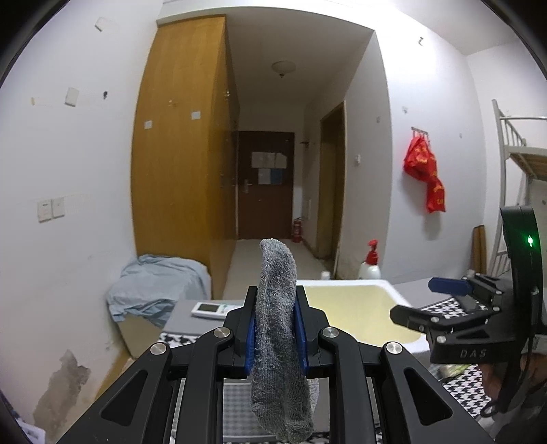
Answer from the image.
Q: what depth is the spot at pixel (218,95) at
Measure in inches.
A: 52.0 inches
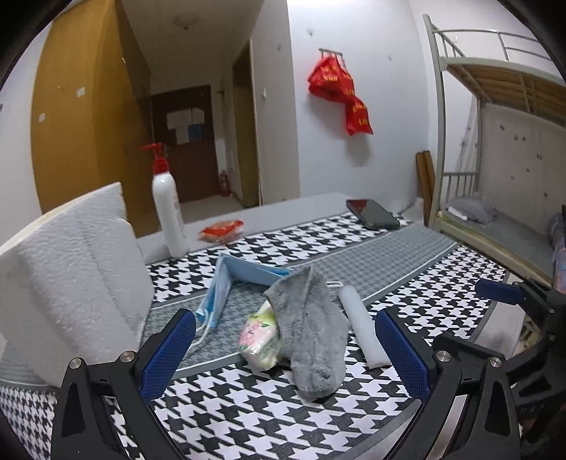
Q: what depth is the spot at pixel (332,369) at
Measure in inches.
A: 5.6 inches
